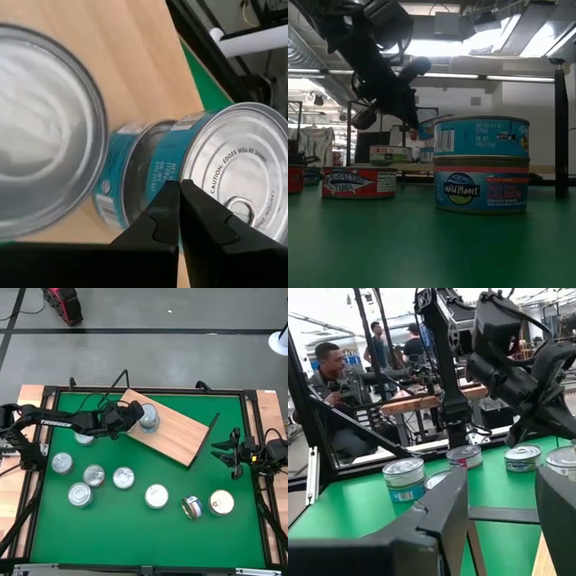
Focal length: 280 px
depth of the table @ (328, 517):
60.6 centimeters
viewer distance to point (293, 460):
410.9 centimeters
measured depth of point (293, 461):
407.1 centimeters
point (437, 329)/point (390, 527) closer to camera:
point (390, 527)
